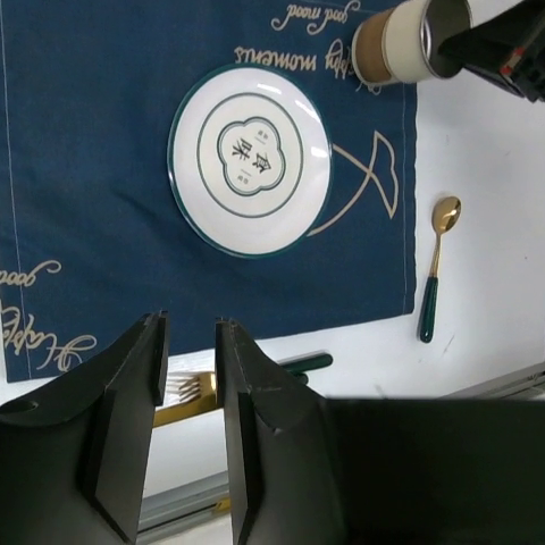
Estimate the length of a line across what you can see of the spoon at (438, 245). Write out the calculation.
Actual span ~ 17.7 cm
Opposite edges: (419, 335), (450, 196)
Apparent span = sqrt((450 - 419)**2 + (335 - 196)**2) = 142 px
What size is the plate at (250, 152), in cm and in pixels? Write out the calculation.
Actual span ~ 17.9 cm
Opposite edges: (249, 66), (249, 257)
Apparent span = 257 - 66 = 191 px
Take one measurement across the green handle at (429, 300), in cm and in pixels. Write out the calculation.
Actual span ~ 8.1 cm
Opposite edges: (425, 342), (432, 278)
Apparent span = sqrt((432 - 425)**2 + (342 - 278)**2) = 64 px
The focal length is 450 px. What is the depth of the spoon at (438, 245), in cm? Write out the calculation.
Depth = focal length * actual span / apparent span = 450 * 17.7 / 142 = 56.1 cm
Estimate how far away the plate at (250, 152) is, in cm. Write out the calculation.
Depth = focal length * actual span / apparent span = 450 * 17.9 / 191 = 42.2 cm
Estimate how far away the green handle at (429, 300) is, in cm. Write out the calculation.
Depth = focal length * actual span / apparent span = 450 * 8.1 / 64 = 57.0 cm
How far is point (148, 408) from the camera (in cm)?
12.5
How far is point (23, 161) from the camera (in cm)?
34.7
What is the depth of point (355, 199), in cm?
49.2
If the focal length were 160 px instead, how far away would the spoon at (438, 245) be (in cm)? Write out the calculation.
Depth = focal length * actual span / apparent span = 160 * 17.7 / 142 = 19.9 cm
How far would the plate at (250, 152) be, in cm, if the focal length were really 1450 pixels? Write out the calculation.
Depth = focal length * actual span / apparent span = 1450 * 17.9 / 191 = 135.9 cm
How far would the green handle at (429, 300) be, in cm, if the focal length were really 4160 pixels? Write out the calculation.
Depth = focal length * actual span / apparent span = 4160 * 8.1 / 64 = 526.5 cm
